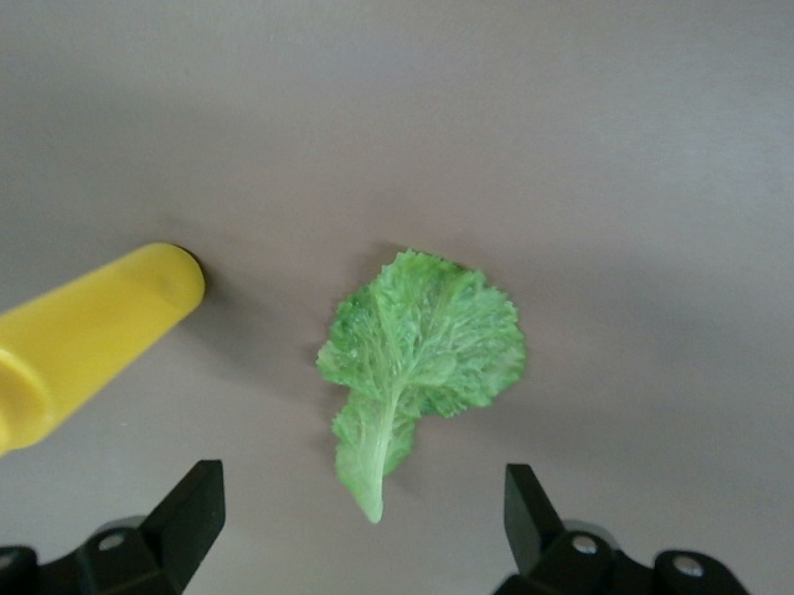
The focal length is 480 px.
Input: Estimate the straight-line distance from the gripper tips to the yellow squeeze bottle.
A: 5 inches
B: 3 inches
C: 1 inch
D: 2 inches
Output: A
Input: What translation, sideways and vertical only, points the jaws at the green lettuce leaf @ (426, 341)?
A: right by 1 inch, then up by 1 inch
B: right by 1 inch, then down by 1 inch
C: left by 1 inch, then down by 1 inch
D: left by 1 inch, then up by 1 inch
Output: A
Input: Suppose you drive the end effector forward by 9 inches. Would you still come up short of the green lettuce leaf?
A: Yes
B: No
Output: B
